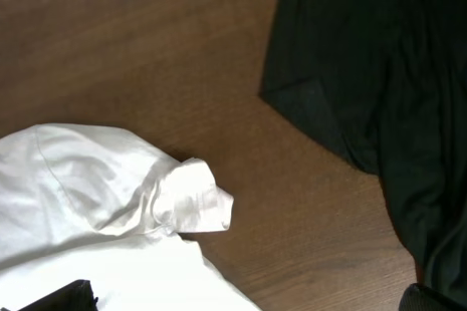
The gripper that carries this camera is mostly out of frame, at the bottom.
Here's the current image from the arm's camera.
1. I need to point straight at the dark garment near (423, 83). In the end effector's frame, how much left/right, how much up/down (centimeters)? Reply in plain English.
In the gripper's frame, pointing the fingers straight at the dark garment near (423, 83) calls for a shift of 17.6 centimeters right and 2.4 centimeters up.
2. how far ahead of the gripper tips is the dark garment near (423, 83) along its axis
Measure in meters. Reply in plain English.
Only counting the approach direction, the dark garment near (423, 83) is forward of the fingertip plane by 0.267 meters.
